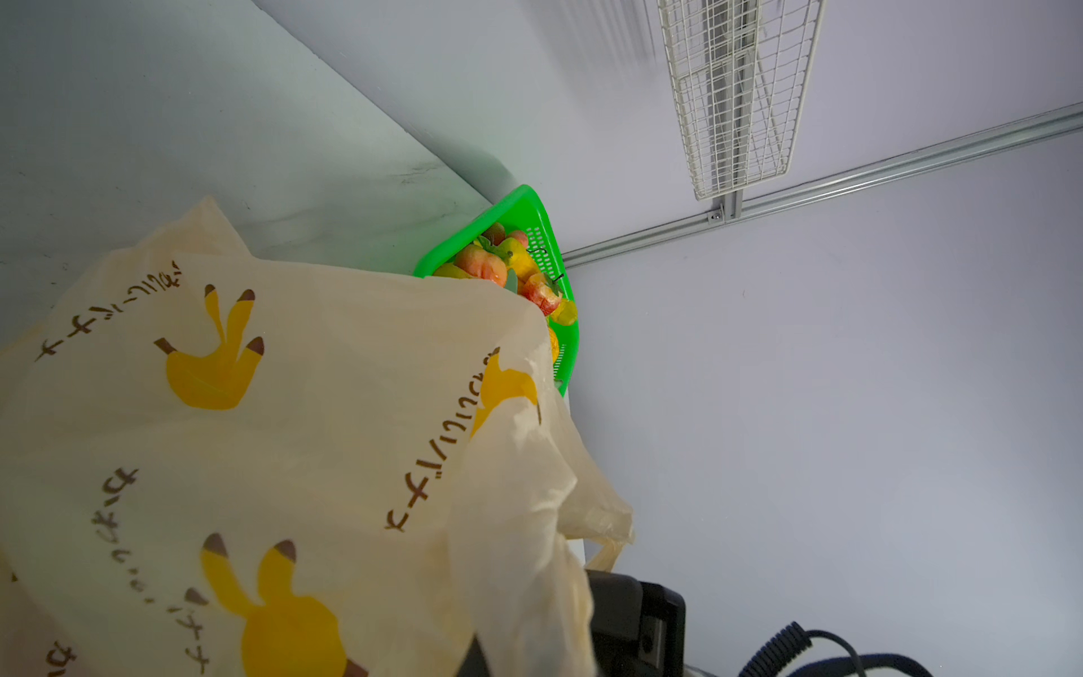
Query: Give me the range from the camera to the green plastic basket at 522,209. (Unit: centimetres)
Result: 58.0 cm.
